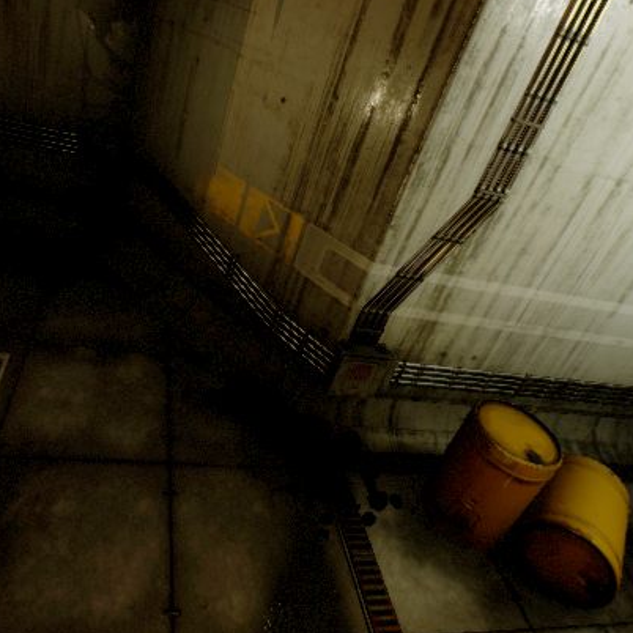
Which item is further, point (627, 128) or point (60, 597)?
point (627, 128)

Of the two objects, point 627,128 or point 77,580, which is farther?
point 627,128

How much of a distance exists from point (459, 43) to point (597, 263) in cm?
287

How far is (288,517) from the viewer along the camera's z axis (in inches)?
186

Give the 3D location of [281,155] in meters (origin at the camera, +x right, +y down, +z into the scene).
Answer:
(-0.38, -1.68, 5.03)

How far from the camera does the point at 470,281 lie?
5.17 m

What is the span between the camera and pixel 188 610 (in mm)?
3799

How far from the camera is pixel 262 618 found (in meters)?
3.96

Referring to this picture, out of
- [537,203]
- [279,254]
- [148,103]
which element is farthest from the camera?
[148,103]

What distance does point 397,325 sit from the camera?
17.3ft

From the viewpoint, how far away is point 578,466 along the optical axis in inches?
217

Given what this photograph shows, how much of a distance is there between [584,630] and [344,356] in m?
3.04

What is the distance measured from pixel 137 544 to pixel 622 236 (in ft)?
17.3

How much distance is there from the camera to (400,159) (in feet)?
14.1

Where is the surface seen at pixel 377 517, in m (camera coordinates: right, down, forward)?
(0.53, 1.85, 5.08)

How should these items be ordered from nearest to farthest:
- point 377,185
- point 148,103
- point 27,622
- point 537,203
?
point 27,622 → point 377,185 → point 537,203 → point 148,103

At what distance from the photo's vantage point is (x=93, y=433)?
4.63 meters

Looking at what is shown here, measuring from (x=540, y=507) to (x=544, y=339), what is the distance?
181 centimetres

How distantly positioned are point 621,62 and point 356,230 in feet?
8.14

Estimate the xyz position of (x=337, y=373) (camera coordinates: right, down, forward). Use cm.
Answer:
(18, 54, 520)

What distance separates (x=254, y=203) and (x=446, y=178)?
6.82 feet

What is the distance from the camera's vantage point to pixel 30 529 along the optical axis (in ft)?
12.4

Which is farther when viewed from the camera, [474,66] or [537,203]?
[537,203]
